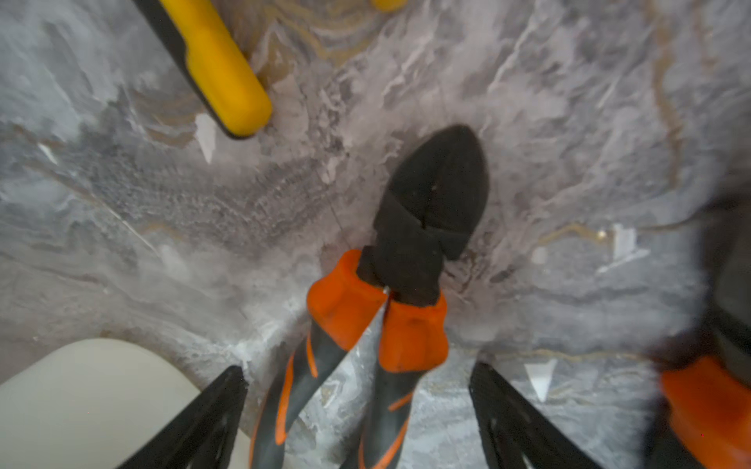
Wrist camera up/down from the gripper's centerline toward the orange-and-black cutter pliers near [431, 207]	Up
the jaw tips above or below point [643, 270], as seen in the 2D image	Below
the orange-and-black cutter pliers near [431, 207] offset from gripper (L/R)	Right by 0.016 m
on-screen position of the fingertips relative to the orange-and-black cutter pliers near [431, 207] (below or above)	Below
